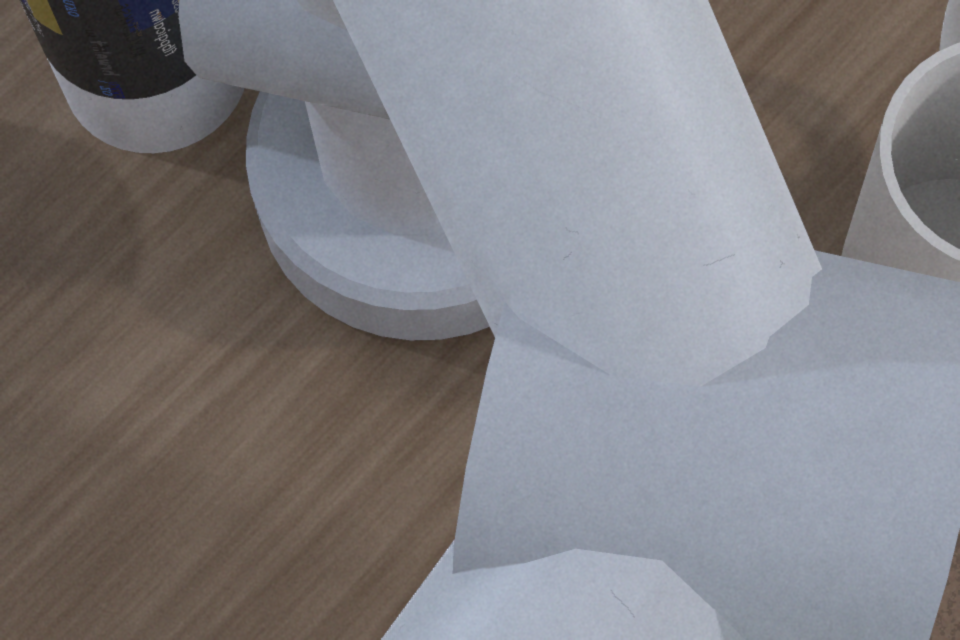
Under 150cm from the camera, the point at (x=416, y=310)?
Yes.
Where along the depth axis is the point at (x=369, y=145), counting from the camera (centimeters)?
62.5
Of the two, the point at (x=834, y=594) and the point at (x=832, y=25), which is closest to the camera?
point at (x=834, y=594)
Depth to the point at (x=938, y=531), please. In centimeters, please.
40.2
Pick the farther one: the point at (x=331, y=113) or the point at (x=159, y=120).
point at (x=159, y=120)
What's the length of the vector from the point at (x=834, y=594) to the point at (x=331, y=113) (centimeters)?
25.3
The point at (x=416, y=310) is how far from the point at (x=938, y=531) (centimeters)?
29.7
